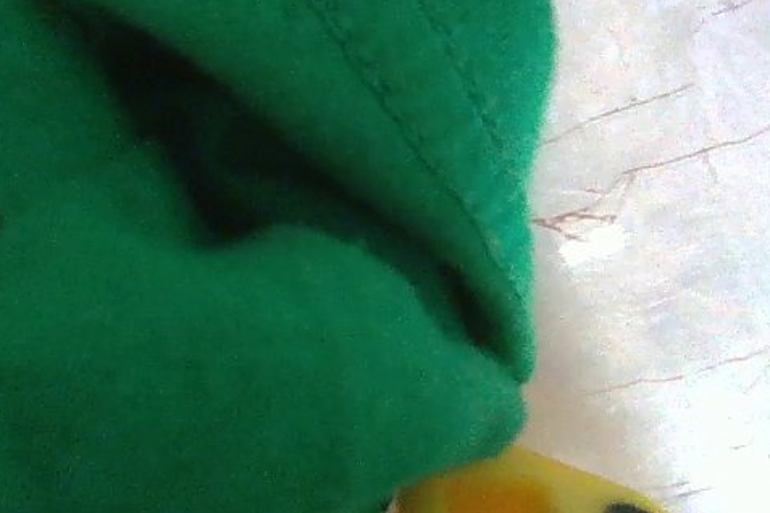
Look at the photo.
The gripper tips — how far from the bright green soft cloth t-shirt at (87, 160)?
5.8 cm

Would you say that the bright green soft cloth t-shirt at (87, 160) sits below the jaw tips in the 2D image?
no

